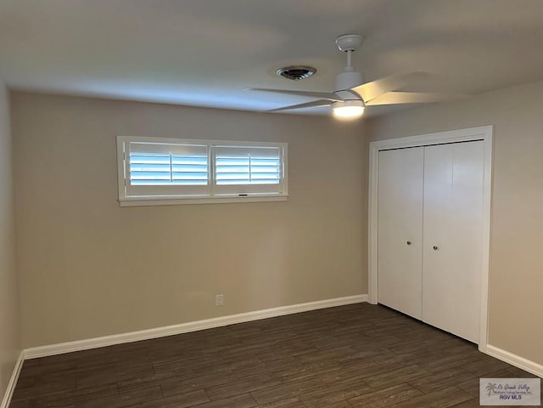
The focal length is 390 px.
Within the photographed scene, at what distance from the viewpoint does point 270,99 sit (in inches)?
138

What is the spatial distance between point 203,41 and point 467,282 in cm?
316

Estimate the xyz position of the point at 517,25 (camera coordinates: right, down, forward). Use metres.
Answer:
(1.20, -0.87, 1.90)

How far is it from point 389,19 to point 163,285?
3128 mm

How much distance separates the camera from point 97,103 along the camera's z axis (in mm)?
3533

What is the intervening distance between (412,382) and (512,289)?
1.17 m

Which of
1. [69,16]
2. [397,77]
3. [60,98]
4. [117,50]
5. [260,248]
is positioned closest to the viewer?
[69,16]

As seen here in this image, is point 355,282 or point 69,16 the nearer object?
point 69,16

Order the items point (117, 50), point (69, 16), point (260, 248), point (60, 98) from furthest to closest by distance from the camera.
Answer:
point (260, 248)
point (60, 98)
point (117, 50)
point (69, 16)

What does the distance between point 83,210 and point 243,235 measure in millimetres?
1591

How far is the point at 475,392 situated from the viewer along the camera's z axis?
2.86 metres

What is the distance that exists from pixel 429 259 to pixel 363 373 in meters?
1.51

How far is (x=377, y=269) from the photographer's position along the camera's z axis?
4.79 metres

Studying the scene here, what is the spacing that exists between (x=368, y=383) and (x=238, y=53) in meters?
2.56

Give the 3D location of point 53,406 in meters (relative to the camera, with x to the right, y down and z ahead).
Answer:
(-1.52, 1.41, 2.71)

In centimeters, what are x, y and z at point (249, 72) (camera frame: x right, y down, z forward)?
(-15, -91, 268)

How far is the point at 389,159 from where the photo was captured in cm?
451

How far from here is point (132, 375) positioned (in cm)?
313

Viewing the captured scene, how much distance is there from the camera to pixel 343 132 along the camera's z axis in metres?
4.70

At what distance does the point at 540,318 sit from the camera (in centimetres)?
307

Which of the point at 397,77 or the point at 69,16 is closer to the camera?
the point at 69,16

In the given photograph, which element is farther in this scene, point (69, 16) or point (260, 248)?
point (260, 248)

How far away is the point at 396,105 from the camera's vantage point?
12.8ft
